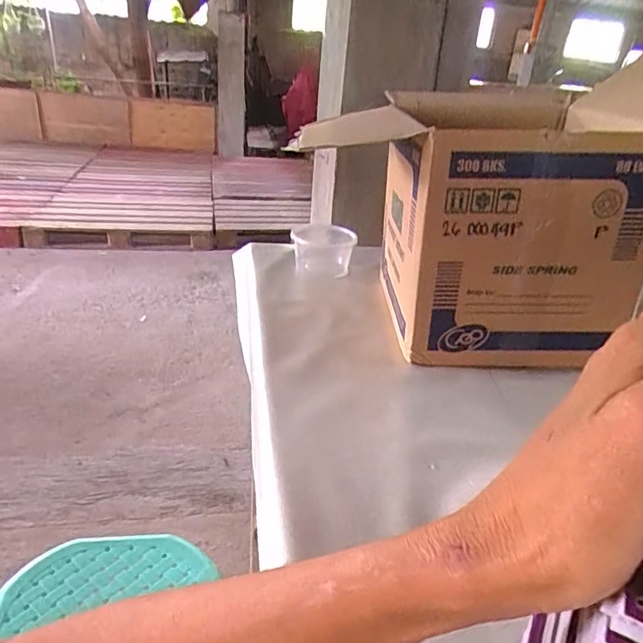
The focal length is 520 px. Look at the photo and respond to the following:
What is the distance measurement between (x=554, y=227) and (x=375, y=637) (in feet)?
1.669

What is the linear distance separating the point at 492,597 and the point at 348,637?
0.052 meters

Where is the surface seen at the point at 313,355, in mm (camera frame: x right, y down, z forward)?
(-10, 43, 656)

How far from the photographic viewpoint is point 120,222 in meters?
2.620

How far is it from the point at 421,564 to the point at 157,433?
1.600 meters

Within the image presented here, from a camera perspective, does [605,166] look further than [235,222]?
No

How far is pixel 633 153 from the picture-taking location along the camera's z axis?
528 millimetres

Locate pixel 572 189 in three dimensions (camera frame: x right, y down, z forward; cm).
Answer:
(26.6, -14.0, 54.7)

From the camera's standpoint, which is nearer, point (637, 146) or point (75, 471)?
point (637, 146)

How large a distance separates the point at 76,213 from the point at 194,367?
1.267 m

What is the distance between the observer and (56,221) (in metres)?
2.619

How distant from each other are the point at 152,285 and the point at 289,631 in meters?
2.560

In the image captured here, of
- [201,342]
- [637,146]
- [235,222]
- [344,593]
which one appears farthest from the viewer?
[235,222]

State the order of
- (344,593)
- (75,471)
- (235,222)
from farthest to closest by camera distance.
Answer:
1. (235,222)
2. (75,471)
3. (344,593)

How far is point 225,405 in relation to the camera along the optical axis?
5.798 ft

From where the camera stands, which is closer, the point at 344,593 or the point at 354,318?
the point at 344,593

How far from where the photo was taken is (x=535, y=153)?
0.526 meters

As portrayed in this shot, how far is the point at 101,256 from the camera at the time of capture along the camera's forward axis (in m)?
2.577

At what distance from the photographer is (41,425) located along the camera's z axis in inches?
64.20

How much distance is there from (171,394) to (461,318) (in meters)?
1.362

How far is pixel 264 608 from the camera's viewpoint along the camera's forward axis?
0.184 m

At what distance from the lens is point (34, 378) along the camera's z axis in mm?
1841

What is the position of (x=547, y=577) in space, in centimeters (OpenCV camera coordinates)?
(6.2, 7.1, 14.3)
